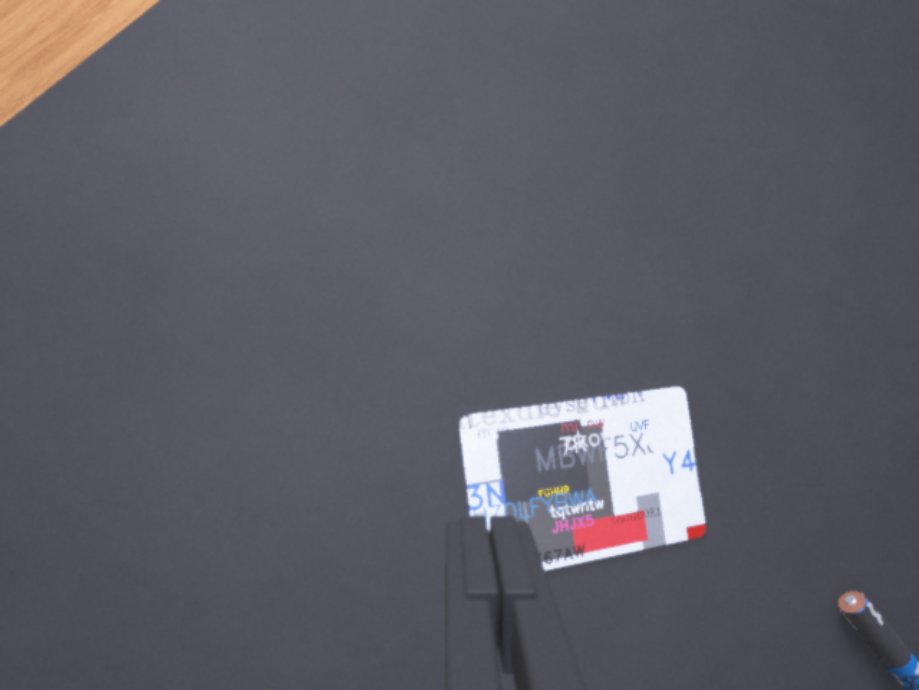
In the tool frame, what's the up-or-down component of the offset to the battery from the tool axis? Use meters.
0.067m down.
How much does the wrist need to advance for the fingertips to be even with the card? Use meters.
0.062m.
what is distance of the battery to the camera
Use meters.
0.204m.
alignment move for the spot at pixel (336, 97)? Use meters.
0.046m to the left / 0.123m up.
